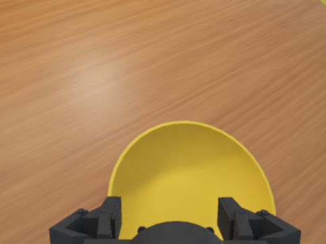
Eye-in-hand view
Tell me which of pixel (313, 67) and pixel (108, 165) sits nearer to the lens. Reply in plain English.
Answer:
Looking at pixel (313, 67) and pixel (108, 165), what sits nearer the lens is pixel (108, 165).
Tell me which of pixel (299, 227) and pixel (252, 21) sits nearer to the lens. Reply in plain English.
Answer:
Looking at pixel (299, 227) and pixel (252, 21), what sits nearer the lens is pixel (299, 227).
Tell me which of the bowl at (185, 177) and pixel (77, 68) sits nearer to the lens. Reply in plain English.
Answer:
Looking at the bowl at (185, 177) and pixel (77, 68), what sits nearer the lens is the bowl at (185, 177).
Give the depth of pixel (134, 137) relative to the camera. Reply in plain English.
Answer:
Along the camera's viewing axis, pixel (134, 137) is 29.2 centimeters out.
